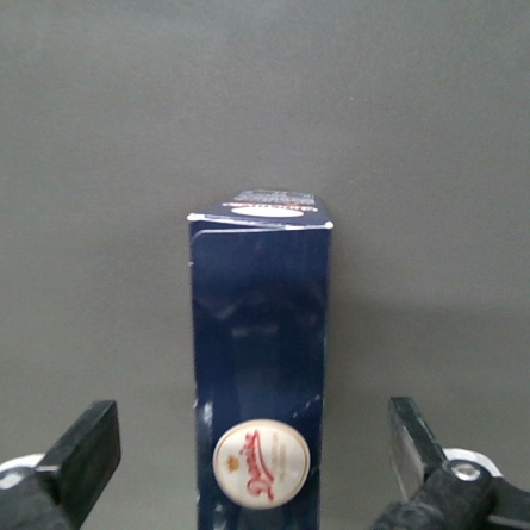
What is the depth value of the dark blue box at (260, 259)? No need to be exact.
About 0.13 m.

